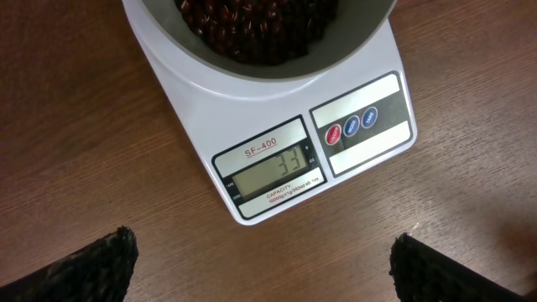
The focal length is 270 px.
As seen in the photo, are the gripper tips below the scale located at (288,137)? Yes
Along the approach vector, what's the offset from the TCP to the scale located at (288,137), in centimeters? ~10.3 cm
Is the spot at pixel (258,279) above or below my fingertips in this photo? Below
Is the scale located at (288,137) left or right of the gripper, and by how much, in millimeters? Right: 14 mm
